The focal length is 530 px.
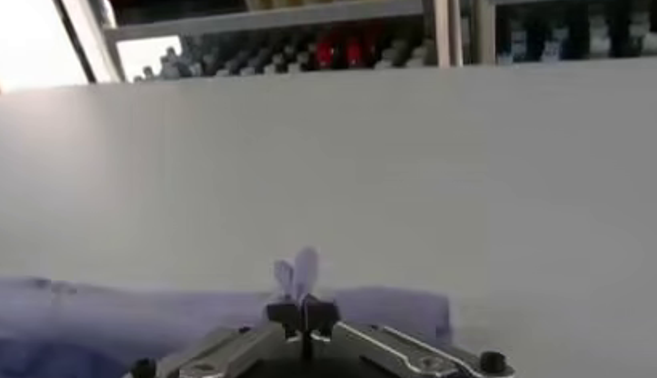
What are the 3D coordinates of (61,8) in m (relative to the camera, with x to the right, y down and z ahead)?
(-0.682, -0.461, 1.310)

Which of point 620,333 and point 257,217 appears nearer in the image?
point 620,333

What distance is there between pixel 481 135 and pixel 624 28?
0.784 m

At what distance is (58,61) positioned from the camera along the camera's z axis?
244.9 centimetres

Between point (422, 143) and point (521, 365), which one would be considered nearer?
point (521, 365)

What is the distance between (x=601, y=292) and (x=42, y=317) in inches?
13.18

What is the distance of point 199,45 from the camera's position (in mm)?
1509

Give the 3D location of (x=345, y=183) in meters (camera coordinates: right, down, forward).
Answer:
(0.013, -0.005, 0.445)

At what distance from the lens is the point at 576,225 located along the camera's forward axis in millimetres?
355

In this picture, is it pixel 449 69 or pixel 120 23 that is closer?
pixel 449 69

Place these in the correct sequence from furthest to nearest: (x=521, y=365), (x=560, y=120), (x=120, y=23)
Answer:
(x=120, y=23), (x=560, y=120), (x=521, y=365)

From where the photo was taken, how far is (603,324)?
0.292 m

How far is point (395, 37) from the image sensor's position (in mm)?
1290

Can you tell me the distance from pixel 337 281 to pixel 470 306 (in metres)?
0.086

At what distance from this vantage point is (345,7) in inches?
43.68

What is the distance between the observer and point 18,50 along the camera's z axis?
2.506 m

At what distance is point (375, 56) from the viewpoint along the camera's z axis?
48.25 inches

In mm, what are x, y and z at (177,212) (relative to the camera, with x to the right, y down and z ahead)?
(-134, 20, 461)

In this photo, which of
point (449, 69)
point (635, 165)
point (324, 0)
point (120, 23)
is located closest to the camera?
point (635, 165)

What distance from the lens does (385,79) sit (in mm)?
597

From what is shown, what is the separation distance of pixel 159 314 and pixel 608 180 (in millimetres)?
315

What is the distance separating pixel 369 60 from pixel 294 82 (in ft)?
1.991

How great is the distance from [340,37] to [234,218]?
94.2 cm
